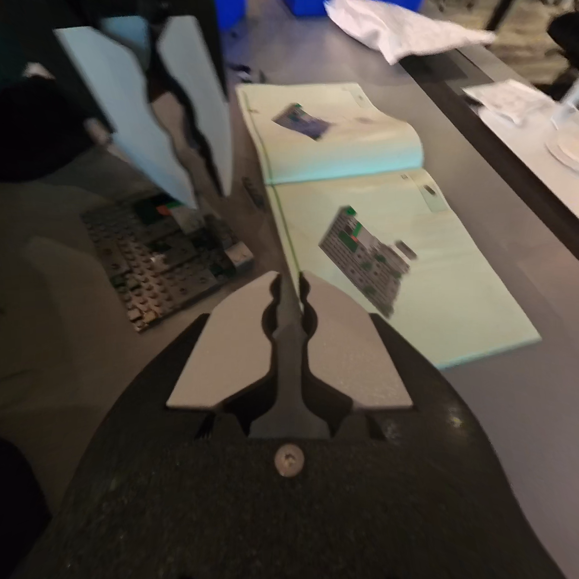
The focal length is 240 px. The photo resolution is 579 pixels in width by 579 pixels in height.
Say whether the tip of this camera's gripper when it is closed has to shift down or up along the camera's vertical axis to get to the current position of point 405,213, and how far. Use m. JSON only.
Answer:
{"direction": "up", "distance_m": 0.066}

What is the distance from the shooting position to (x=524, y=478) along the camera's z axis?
14.6 centimetres

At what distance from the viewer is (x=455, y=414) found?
61 millimetres

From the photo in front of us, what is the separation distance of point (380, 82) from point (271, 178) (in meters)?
0.28

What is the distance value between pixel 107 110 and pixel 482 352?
0.914 ft

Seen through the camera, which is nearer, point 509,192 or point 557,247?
point 557,247

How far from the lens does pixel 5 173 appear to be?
221 millimetres

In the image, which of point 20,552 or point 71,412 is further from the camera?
point 71,412

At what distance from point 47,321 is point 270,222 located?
182mm

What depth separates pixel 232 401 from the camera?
0.06 metres

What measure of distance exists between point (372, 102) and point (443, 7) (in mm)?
4070

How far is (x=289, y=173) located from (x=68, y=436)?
0.848 ft

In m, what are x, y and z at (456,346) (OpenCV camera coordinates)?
(0.124, 0.042, 0.179)

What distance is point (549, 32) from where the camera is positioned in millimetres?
1428

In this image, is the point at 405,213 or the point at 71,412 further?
the point at 405,213

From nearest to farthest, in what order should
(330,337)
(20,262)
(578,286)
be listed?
(330,337), (20,262), (578,286)

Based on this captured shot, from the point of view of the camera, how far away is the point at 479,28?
2.49m

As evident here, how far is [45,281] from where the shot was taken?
0.18 m

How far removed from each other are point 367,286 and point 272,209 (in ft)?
0.36

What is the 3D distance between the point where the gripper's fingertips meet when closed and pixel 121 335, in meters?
0.13

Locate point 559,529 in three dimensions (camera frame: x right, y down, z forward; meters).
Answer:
(0.151, 0.134, 0.136)

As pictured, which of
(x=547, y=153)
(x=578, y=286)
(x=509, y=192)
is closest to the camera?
(x=578, y=286)

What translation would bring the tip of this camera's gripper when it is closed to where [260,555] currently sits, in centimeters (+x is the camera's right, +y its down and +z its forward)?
(-0.5, 5.1, -10.6)

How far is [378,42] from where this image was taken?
15.15 inches

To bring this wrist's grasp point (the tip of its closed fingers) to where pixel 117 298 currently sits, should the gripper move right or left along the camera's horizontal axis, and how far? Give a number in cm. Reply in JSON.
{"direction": "left", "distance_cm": 12.8}

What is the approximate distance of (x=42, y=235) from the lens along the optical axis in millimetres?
202

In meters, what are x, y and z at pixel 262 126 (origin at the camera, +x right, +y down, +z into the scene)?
(-0.032, -0.190, 0.283)
